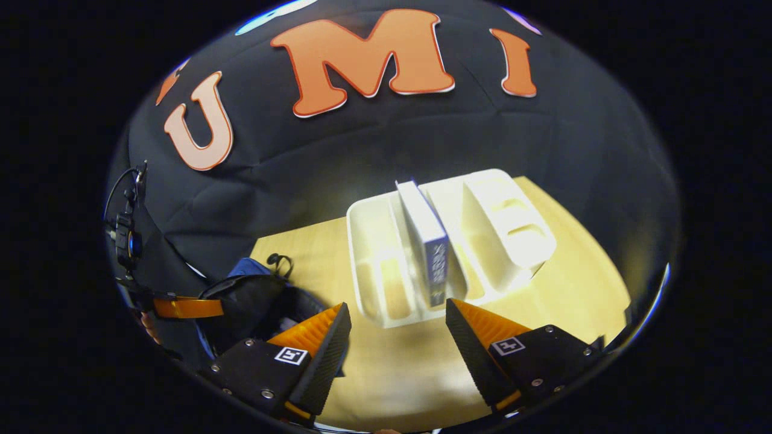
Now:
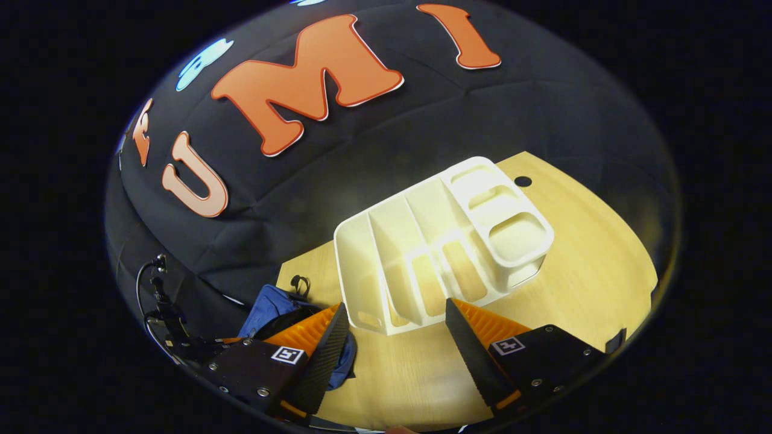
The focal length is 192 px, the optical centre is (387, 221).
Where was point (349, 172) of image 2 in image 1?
[369, 155]
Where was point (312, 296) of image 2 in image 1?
[294, 278]
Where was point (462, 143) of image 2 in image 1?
[475, 156]
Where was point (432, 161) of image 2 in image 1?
[447, 165]
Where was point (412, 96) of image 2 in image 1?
[454, 102]
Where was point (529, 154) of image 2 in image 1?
[527, 179]
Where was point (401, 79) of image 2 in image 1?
[452, 85]
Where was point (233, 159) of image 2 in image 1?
[253, 110]
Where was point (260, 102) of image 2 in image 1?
[316, 61]
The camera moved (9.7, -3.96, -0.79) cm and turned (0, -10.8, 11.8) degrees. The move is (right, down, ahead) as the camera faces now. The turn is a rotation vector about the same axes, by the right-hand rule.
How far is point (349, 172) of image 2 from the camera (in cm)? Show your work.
In image 1: (369, 155)
Lens distortion: too large to triangulate
Depth ≈ 45.0 cm
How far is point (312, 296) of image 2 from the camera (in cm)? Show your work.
In image 1: (294, 278)
Lens distortion: too large to triangulate
Depth ≈ 52.6 cm
